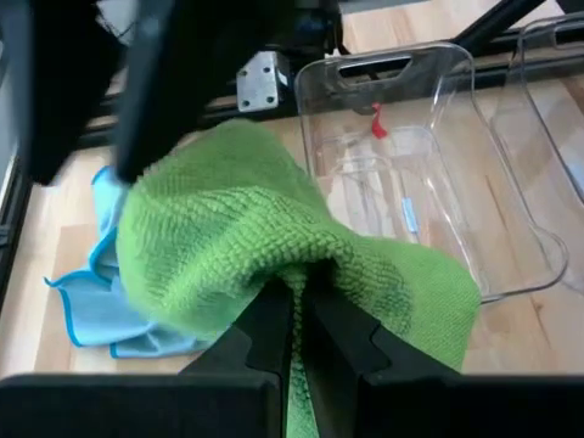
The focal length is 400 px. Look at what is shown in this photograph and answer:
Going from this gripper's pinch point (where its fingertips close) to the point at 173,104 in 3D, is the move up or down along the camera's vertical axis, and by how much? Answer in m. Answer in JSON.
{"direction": "up", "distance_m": 0.053}

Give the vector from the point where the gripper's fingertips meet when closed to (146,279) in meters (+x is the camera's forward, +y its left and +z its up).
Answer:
(0.003, 0.044, 0.002)

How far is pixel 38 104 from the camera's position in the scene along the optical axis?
0.117 meters

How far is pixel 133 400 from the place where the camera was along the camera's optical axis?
33 millimetres

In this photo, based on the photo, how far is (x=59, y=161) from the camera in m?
0.126

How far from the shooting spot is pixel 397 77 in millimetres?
446

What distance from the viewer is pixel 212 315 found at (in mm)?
107

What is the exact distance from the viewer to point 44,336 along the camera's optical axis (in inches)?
15.23

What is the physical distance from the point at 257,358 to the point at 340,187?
1.296 ft

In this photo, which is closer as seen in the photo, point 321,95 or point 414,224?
point 414,224

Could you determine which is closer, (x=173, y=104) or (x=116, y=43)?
(x=173, y=104)

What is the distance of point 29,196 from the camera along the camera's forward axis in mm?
473

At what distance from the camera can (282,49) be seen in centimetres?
44.5

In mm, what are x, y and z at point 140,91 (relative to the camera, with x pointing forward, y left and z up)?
(100, 40, 33)

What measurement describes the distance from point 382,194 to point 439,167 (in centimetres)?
7.5

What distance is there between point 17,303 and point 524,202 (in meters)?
0.555

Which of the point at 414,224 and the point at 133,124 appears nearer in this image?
the point at 133,124

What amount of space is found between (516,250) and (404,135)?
17.2 cm

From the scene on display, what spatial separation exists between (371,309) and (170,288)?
5.6cm

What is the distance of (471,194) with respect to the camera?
0.437 metres

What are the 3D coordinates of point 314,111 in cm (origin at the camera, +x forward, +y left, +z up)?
(49.2, -2.7, 13.3)

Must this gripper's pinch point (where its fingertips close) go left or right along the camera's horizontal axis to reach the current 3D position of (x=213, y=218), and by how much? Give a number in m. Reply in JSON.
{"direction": "left", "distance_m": 0.022}

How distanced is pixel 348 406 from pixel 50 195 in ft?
1.709

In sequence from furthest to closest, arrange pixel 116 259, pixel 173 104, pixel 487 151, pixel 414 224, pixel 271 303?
pixel 487 151 → pixel 414 224 → pixel 116 259 → pixel 173 104 → pixel 271 303

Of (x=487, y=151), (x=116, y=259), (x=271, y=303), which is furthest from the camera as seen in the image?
(x=487, y=151)

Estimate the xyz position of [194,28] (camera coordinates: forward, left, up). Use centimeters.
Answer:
(10.7, 2.7, 5.3)

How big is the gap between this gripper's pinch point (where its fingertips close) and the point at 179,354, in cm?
30.4
